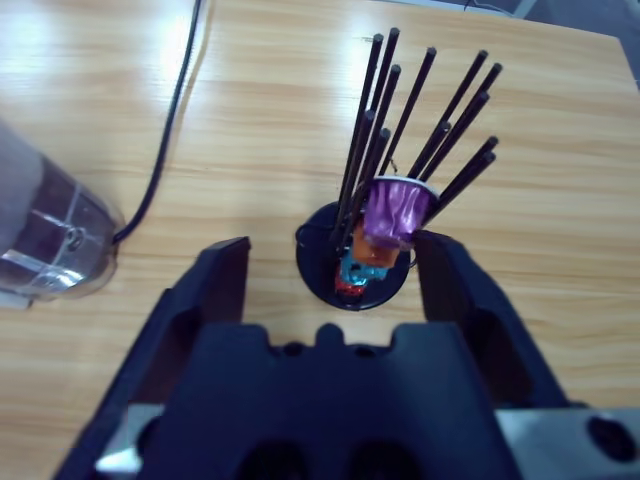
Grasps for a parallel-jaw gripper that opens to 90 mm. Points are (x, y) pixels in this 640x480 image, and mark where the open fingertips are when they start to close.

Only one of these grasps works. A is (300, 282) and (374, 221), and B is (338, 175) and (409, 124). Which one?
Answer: B

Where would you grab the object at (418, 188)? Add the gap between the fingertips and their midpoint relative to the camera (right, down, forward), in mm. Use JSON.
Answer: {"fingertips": [[340, 134], [449, 213]], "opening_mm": 62, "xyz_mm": [30, -37, 136]}

